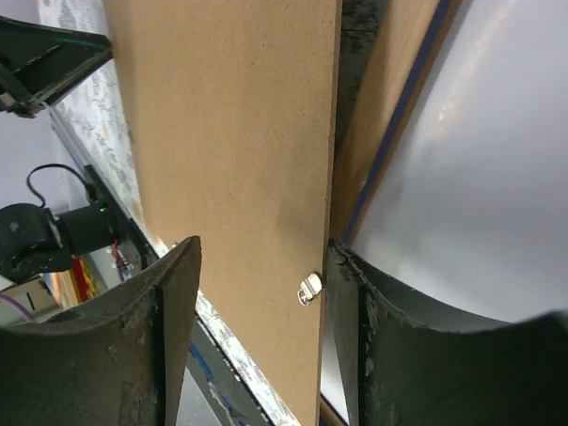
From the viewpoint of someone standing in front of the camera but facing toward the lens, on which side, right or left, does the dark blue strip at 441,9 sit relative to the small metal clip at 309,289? left
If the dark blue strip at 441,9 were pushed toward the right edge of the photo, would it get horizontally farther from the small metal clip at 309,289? yes
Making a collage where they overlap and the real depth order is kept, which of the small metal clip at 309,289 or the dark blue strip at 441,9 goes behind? the small metal clip
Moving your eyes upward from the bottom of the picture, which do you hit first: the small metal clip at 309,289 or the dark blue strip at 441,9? the small metal clip
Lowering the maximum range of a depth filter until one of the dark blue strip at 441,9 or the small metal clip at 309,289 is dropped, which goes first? the small metal clip
